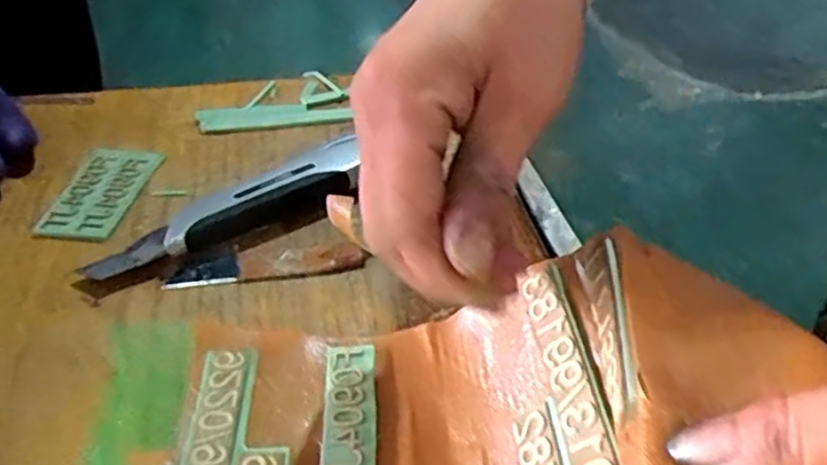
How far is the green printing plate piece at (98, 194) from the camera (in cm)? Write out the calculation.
Edge pixels: (33, 234), (164, 156)
Real span ≈ 8.3 cm
Span in pixels = √((164 − 33)² + (234 − 156)²) = 152 px
Focal length ≈ 700 px
Distance = focal length × real span ÷ span in pixels = 700 × 8.3 ÷ 152 = 38.2 cm
